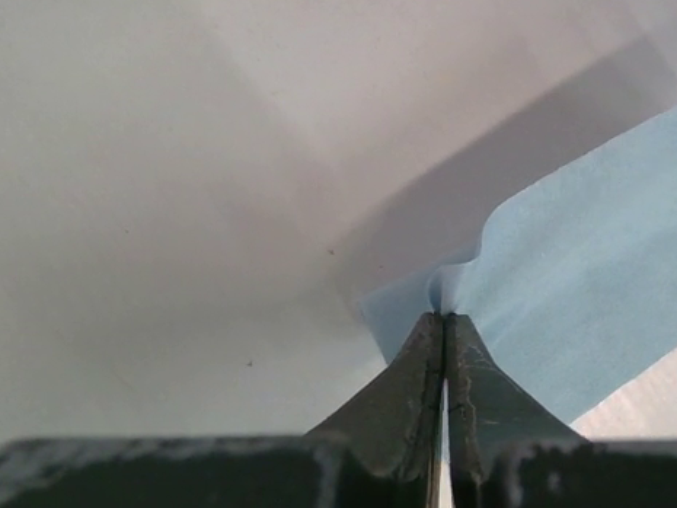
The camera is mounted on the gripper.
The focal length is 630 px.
- foreground pick, the spot at pixel (96,376) vs the spot at pixel (440,389): The spot at pixel (440,389)
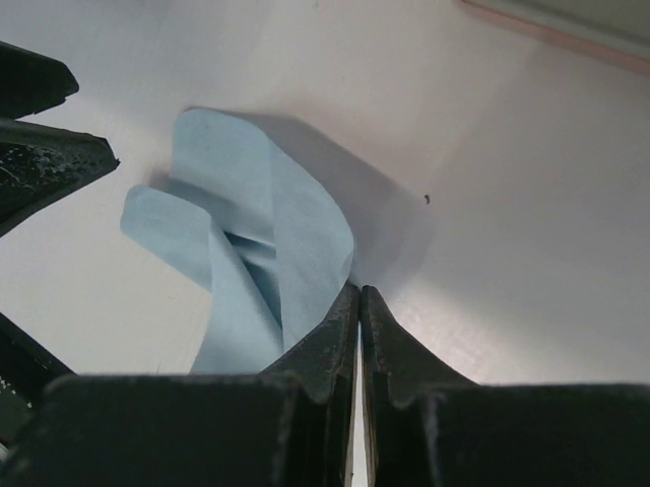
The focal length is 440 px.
- foreground pick, the spot at pixel (42,120) vs the spot at pixel (344,372): The spot at pixel (344,372)
